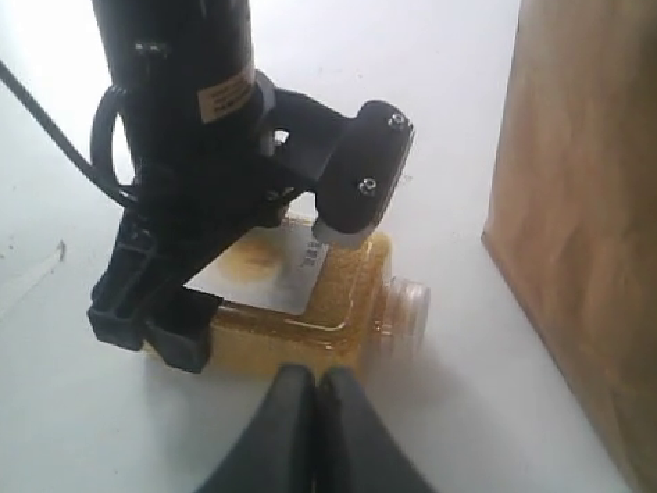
how far do I still have to push forward to be even with the white-capped yellow-grain bottle seen at column 293, row 329

17.1 centimeters

how far left-right is the white-capped yellow-grain bottle seen at column 293, row 329 relative to the hand

0.8 centimeters left

